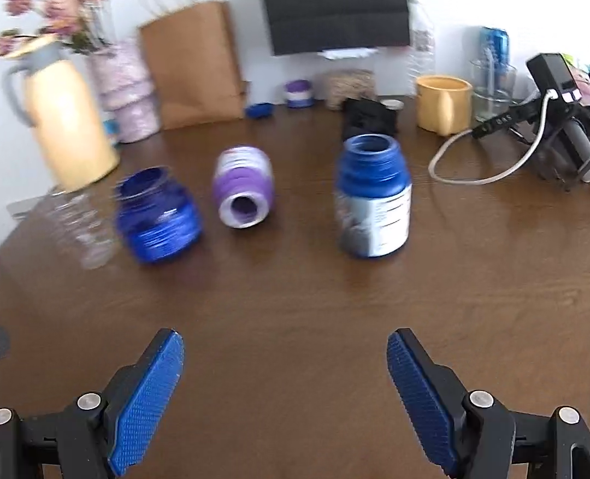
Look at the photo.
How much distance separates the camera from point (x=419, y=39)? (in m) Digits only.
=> 0.53
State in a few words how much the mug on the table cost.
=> Can't tell from the photo.
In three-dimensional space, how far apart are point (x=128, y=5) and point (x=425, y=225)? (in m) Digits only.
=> 0.75
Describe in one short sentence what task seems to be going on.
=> The gripper seems to be approaching the jars on the table, perhaps to pick one up.
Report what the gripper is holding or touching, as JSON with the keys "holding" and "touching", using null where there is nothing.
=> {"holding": null, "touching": null}
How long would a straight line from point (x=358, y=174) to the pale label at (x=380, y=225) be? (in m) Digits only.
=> 0.05
